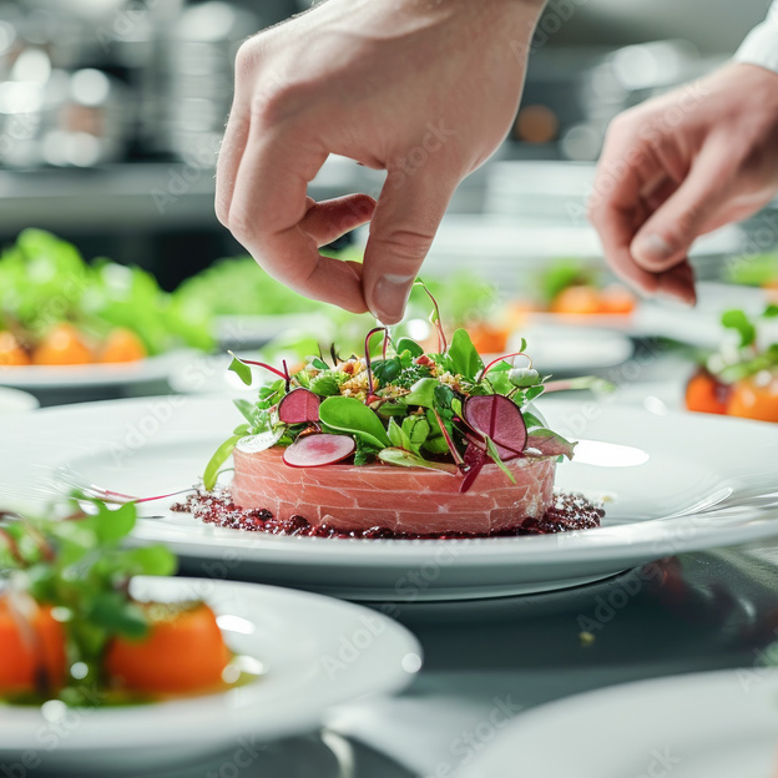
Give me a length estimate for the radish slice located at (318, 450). 2.2 centimetres
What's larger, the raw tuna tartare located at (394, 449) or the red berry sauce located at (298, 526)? the red berry sauce
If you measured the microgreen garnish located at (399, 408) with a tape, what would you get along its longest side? 10.2 centimetres
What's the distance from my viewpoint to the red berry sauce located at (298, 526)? 56.4 centimetres
